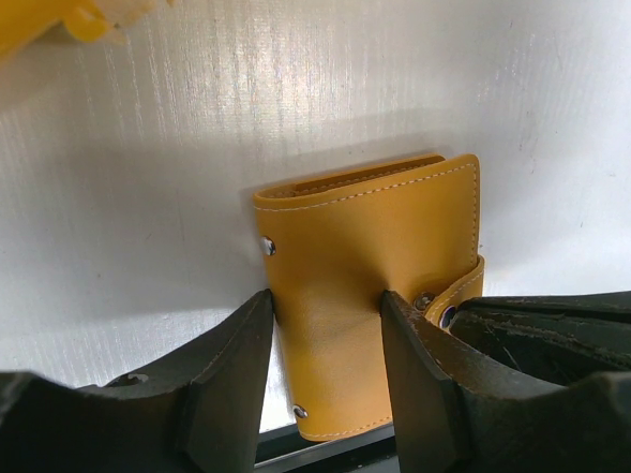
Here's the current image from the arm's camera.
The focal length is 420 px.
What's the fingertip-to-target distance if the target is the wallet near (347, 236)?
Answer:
1.1 inches
